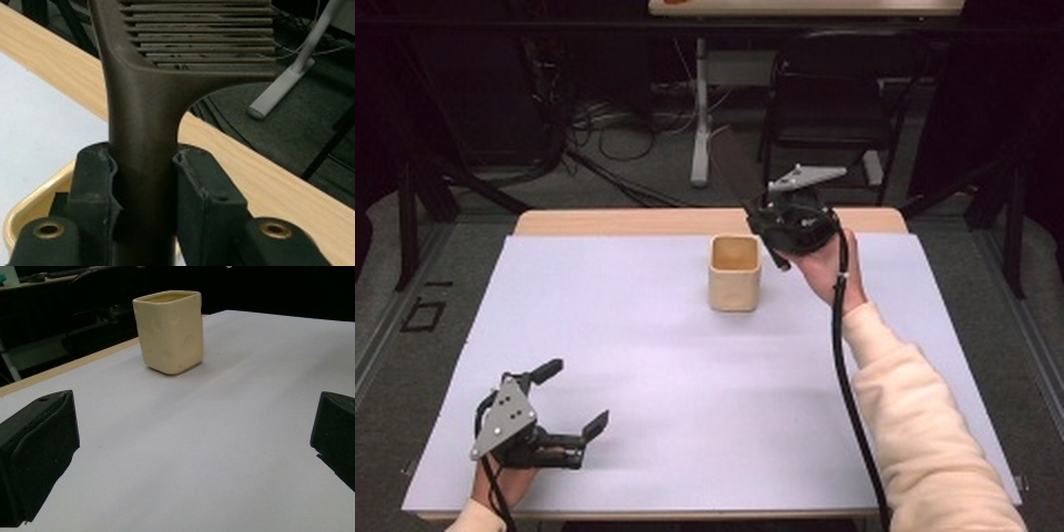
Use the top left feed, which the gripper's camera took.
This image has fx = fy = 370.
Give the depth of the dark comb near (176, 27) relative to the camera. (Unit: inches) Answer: Maybe 3.2 inches.
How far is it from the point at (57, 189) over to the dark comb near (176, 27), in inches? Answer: They're about 5.9 inches apart.
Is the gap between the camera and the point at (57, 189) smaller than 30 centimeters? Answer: Yes
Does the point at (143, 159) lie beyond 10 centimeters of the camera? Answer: No
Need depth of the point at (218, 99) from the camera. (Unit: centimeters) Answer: Roughly 143.8 centimeters from the viewpoint.
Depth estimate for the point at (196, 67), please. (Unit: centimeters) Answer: I'd estimate 8.2 centimeters.
